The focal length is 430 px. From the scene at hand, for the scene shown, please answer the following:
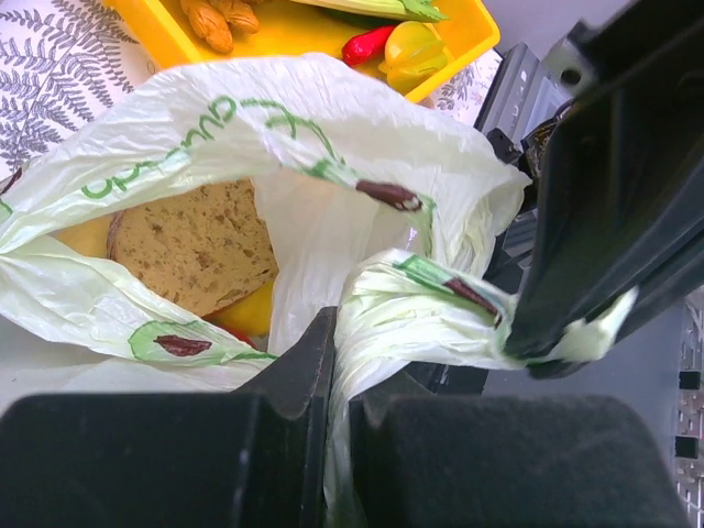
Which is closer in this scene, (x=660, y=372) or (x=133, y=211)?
(x=133, y=211)

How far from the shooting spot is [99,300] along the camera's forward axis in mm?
172

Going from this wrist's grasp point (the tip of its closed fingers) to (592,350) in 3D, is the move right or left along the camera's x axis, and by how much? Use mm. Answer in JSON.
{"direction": "right", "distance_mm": 58}

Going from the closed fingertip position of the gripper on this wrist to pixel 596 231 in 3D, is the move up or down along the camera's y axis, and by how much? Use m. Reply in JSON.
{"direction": "up", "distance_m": 0.027}

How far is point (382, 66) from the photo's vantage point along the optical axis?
0.444 metres

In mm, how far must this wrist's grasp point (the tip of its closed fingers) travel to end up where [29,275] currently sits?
118

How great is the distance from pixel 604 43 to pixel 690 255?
0.259 ft

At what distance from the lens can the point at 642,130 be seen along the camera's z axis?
4.64 inches

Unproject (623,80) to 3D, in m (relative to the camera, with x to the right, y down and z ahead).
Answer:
(0.078, -0.052, 0.118)

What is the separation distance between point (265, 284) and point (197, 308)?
4.6 cm

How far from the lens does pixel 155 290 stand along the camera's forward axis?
0.210 meters

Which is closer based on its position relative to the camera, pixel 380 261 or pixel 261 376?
pixel 261 376

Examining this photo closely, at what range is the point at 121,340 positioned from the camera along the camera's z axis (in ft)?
0.559

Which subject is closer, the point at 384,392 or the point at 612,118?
the point at 384,392

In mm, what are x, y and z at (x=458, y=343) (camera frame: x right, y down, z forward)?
(28, 18, 104)

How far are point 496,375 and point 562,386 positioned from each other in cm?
11.6

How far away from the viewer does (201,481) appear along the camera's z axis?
2.9cm

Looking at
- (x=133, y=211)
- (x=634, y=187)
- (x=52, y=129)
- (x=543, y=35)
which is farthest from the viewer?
(x=543, y=35)

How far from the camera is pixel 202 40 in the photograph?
0.362 metres

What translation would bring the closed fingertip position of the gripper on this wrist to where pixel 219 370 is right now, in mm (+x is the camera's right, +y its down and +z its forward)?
(-48, 23, 24)

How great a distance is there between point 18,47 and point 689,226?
1.265 feet

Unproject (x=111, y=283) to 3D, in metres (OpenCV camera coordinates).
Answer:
(-0.095, 0.006, 0.176)

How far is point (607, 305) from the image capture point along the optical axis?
0.097m

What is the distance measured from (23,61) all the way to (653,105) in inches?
14.34

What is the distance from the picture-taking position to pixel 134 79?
32.8 cm

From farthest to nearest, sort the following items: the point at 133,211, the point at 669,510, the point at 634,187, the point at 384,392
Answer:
the point at 133,211 → the point at 634,187 → the point at 384,392 → the point at 669,510

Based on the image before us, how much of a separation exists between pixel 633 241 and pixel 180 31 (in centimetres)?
30.3
